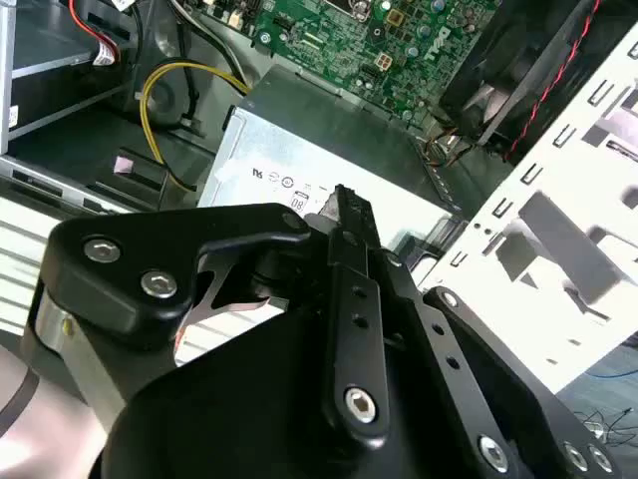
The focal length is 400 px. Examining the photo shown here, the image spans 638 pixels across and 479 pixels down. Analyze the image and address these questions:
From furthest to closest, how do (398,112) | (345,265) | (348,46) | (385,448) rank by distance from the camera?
1. (398,112)
2. (348,46)
3. (345,265)
4. (385,448)

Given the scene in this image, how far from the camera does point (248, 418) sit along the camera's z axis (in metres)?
0.062

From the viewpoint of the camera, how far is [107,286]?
0.070 m

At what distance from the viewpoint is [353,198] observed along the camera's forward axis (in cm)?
16.1

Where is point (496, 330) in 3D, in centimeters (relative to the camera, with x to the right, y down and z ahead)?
(22.0, 11.6, 48.3)

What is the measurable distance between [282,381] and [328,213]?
9.2cm

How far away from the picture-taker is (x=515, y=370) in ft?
0.324

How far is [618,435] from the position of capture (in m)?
2.007

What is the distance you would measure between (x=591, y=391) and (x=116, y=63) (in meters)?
2.256

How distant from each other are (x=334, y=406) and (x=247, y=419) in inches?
0.55

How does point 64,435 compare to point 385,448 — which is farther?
point 64,435

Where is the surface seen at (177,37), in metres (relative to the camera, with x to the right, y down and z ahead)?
(-0.114, -0.162, 0.319)

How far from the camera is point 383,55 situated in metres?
0.310

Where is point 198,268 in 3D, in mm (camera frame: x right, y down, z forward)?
(-28, 8, 92)

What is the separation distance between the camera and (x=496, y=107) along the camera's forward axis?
0.216 metres

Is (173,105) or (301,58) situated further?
(173,105)

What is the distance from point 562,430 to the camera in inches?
3.30

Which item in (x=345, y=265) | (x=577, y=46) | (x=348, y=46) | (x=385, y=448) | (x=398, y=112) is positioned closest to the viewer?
(x=385, y=448)

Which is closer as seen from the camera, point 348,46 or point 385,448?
point 385,448

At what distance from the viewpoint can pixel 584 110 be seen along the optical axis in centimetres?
17.8

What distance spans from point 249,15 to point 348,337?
0.975 feet

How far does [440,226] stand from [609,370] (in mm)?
2041

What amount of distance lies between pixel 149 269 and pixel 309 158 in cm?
14.6
